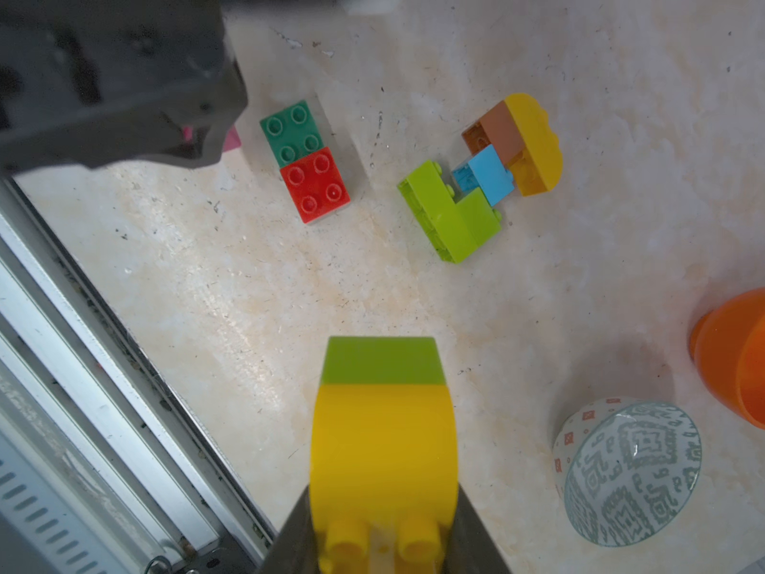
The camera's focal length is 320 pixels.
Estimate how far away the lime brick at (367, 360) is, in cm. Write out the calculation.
Physical size ≈ 3.2 cm
Edges: (324, 360), (440, 360)
Size in pixels = 440 - 324 = 116 px
Distance from the camera = focal length × physical size / size in pixels = 320 × 3.2 / 116 = 8.8 cm
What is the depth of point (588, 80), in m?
0.234
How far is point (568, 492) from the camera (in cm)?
24.6
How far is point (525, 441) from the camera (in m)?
0.287
